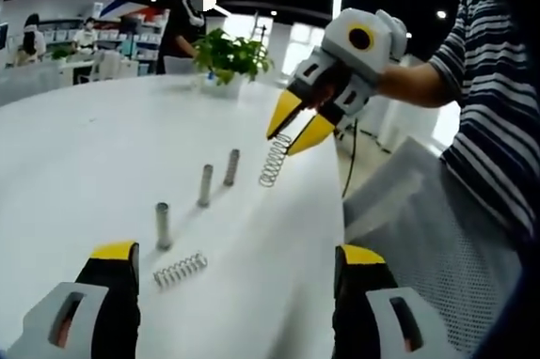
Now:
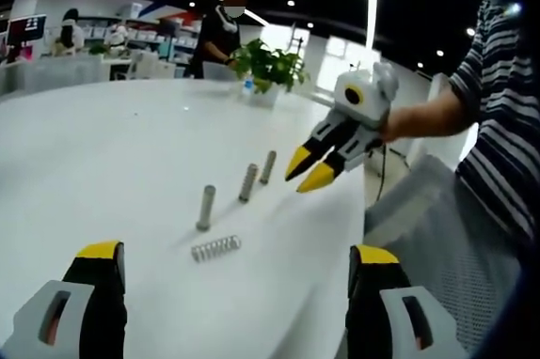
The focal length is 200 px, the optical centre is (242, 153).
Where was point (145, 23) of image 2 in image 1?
[107, 23]
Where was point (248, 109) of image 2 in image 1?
[211, 102]
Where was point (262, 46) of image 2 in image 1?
[222, 36]
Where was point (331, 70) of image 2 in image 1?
[296, 56]
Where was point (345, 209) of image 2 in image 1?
[321, 203]
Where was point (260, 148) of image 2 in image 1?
[223, 144]
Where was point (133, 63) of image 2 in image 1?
[95, 64]
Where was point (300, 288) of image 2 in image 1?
[280, 302]
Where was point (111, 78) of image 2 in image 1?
[74, 82]
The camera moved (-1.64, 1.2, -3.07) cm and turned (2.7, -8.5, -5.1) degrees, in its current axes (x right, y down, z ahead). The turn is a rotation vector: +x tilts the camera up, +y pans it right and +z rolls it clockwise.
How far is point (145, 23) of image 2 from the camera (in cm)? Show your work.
In image 1: (107, 23)
Lens distortion: too large to triangulate
Estimated depth ≈ 357.7 cm
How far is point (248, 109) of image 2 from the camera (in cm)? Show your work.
In image 1: (211, 102)
Lens distortion: small
Corrected for the turn = (211, 102) rotated by (-2.7, 8.5, 5.1) degrees = (245, 111)
Shift in x = 245 - 248 = -3 px, too small to triangulate
Estimated depth ≈ 81.8 cm
